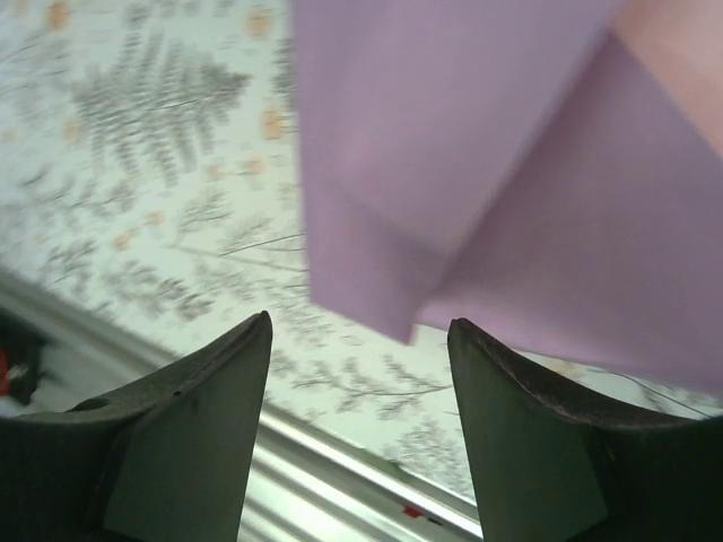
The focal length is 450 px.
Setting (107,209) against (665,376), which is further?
(107,209)

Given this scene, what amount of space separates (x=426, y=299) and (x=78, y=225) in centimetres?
27.8

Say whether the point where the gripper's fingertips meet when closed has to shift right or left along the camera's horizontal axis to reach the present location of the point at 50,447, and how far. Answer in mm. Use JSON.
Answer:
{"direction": "left", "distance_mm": 32}

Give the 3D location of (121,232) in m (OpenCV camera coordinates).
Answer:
(-0.175, -0.027, 0.318)

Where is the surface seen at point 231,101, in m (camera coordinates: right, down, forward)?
(-0.080, -0.101, 0.265)

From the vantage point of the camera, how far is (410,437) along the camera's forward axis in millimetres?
240

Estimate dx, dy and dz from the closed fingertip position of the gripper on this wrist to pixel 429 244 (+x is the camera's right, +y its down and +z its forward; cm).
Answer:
(3.4, -3.1, 6.7)

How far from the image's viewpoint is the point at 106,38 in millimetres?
304

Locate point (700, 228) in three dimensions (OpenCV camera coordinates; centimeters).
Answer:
(13.6, -1.6, 17.7)

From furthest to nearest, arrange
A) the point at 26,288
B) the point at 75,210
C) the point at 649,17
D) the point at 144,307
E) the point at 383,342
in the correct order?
the point at 26,288 → the point at 75,210 → the point at 144,307 → the point at 383,342 → the point at 649,17

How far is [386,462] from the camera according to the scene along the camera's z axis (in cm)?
24.9

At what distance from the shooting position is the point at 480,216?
0.695ft

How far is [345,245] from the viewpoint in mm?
238

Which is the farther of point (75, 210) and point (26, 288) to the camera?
point (26, 288)

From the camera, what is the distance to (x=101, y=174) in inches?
12.64

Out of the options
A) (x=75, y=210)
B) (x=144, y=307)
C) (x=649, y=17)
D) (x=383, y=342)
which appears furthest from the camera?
(x=75, y=210)

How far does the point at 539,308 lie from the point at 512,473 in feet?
0.438

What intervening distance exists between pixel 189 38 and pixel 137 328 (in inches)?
7.89

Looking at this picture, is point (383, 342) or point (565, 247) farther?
point (383, 342)

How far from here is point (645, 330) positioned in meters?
0.189

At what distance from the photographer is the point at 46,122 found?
0.340 meters

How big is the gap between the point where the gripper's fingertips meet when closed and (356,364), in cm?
10.6

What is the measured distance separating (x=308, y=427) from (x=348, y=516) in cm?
5.8

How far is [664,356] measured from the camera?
187 mm

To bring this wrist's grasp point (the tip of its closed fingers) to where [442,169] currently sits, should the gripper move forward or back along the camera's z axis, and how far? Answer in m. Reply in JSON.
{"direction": "forward", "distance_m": 0.055}

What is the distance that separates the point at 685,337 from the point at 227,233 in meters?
0.244
